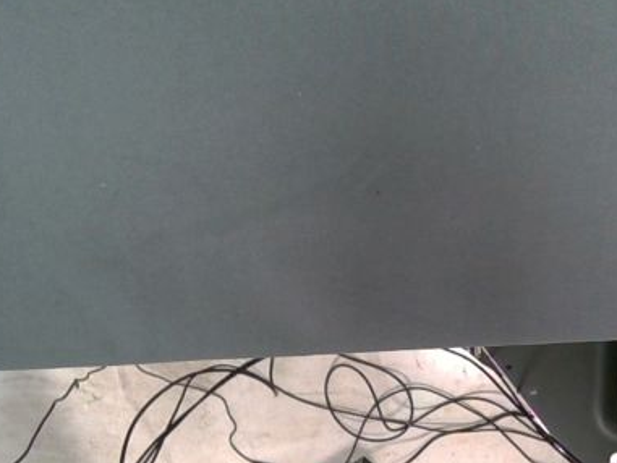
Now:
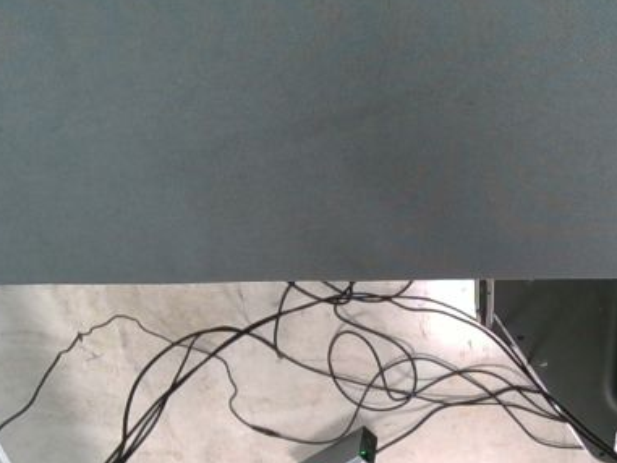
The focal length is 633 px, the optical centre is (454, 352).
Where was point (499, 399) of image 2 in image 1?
[497, 424]
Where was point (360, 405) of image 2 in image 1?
[358, 436]
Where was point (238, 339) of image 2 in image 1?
[235, 376]
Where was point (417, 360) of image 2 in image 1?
[412, 389]
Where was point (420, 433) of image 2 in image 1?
[419, 461]
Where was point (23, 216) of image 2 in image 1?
out of view
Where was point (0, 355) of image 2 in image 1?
[3, 400]
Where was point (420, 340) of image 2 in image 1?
[414, 370]
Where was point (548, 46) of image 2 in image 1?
[445, 138]
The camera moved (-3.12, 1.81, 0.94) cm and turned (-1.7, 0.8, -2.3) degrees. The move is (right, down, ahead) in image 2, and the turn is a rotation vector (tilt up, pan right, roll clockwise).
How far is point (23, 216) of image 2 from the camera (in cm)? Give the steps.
Same point in image 1: out of view, so can't triangulate
Depth: about 21.6 cm
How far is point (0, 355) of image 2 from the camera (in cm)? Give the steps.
Same point in image 1: (3, 400)
Lens distortion: too large to triangulate
Depth: about 129.5 cm
